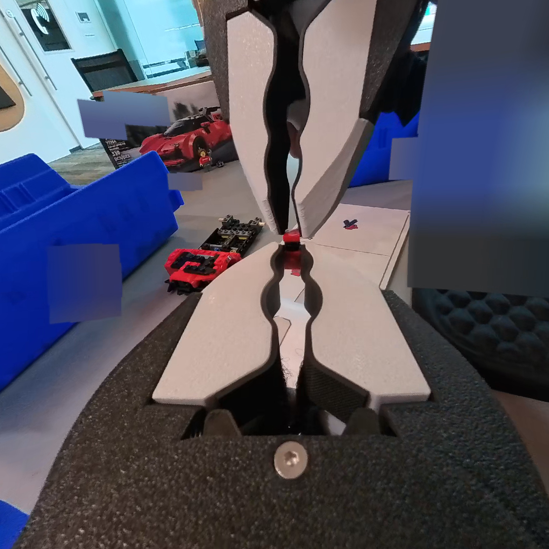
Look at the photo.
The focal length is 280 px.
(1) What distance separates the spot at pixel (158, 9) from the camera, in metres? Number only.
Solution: 4.364
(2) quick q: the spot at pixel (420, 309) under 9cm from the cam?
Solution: No
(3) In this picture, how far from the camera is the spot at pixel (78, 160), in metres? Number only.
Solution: 3.924
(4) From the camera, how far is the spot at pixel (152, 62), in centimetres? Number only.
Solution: 461.9
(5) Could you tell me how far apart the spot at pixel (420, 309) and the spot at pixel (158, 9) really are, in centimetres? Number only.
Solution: 619.1
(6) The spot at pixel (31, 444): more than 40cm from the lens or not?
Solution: No
